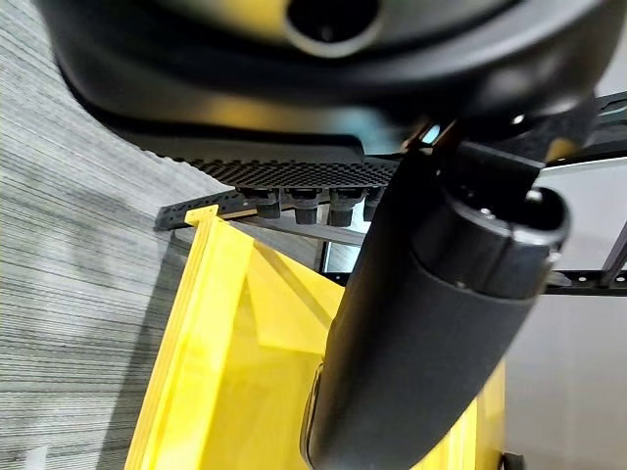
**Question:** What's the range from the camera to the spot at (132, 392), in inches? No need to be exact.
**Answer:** Along the camera's viewing axis, the spot at (132, 392) is 22 inches out.

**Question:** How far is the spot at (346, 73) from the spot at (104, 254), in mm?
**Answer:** Taking depth into account, the spot at (346, 73) and the spot at (104, 254) are 632 millimeters apart.

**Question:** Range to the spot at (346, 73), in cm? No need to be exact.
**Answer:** In this image, the depth of the spot at (346, 73) is roughly 5 centimeters.

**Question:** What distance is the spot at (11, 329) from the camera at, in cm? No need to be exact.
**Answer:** The z-distance from the camera to the spot at (11, 329) is 43 centimeters.

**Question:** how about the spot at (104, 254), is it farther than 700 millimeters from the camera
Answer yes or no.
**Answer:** no

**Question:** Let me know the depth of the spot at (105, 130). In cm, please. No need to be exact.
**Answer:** In this image, the depth of the spot at (105, 130) is roughly 54 centimeters.

